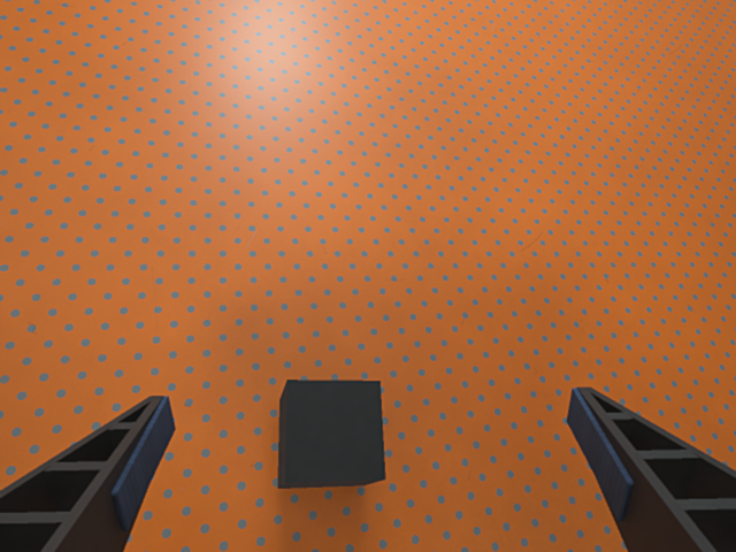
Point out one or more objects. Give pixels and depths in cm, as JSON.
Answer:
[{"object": "cube", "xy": [330, 434], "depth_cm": 17.6}]

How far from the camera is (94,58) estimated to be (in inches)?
10.07

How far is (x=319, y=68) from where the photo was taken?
0.937 feet

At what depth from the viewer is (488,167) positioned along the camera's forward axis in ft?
0.931

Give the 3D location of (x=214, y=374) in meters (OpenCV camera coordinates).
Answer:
(-0.060, 0.038, 0.207)

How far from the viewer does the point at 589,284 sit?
26.7 cm

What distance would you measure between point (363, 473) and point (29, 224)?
0.166 m

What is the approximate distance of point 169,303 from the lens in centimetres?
21.5

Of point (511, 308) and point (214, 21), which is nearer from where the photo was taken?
point (511, 308)

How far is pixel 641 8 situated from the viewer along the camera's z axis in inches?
14.90

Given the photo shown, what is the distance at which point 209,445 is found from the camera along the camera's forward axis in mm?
196

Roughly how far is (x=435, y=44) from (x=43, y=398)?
0.270 m

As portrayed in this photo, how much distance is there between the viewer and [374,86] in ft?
0.949

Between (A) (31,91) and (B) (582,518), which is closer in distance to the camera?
(B) (582,518)

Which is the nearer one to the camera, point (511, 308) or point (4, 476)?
point (4, 476)

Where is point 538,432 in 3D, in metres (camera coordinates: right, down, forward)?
(0.073, 0.067, 0.228)

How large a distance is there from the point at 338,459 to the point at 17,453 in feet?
0.363

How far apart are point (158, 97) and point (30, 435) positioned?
159 mm
